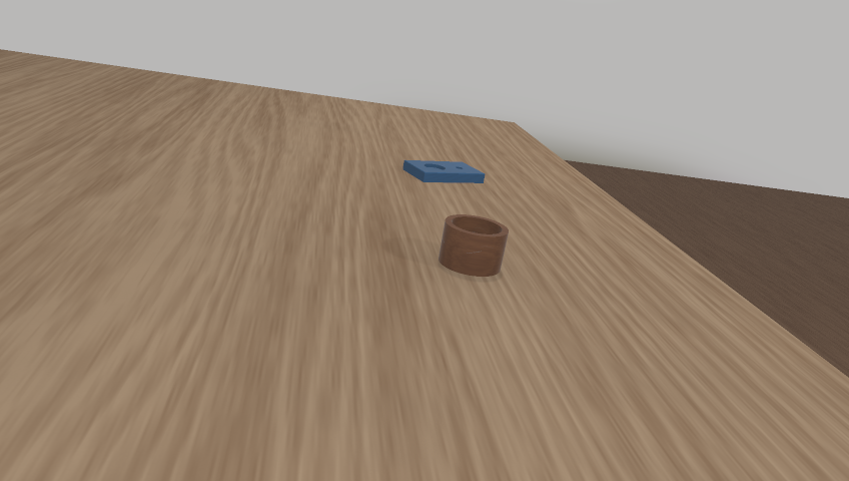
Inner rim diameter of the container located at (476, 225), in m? approximately 0.031 metres
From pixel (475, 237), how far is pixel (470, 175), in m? approximately 0.228 metres
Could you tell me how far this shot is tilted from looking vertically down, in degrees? approximately 71 degrees
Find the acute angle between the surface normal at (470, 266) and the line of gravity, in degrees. approximately 89 degrees
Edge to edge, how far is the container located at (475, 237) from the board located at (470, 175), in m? approximately 0.167 metres
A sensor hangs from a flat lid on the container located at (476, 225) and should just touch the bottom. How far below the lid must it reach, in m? approximately 0.019 metres
